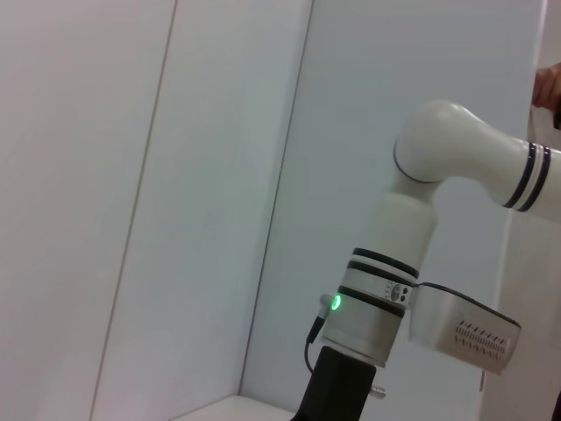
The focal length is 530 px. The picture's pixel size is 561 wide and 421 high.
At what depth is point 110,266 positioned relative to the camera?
1.914 ft

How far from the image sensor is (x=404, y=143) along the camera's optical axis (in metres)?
0.502

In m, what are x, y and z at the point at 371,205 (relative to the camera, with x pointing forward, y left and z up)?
(0.899, -0.163, 0.013)

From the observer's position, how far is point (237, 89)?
0.785 m

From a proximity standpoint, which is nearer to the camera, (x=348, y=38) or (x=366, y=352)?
(x=366, y=352)

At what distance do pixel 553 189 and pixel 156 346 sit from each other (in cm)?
48.8

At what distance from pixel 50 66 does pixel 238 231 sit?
0.431 meters

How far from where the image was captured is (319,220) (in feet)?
3.046

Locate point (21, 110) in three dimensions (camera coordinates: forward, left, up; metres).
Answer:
(0.455, 0.213, 0.087)

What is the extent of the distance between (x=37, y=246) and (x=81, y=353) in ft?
0.454

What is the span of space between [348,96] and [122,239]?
1.675ft

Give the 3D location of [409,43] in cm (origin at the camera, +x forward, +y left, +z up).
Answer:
(91.0, -22.9, 28.8)

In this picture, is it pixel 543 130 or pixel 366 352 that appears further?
pixel 543 130

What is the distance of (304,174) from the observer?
948 millimetres

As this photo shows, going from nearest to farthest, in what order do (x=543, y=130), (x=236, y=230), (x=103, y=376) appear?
(x=103, y=376), (x=236, y=230), (x=543, y=130)

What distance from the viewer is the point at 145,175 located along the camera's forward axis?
617 mm

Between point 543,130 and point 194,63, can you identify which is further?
point 543,130

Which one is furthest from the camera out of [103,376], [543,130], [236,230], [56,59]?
[543,130]

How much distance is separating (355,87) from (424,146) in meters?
0.475

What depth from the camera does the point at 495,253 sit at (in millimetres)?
831

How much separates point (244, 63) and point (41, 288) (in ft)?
1.472

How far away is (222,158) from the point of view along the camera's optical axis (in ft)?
2.539

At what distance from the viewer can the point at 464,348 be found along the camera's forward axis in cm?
46.7
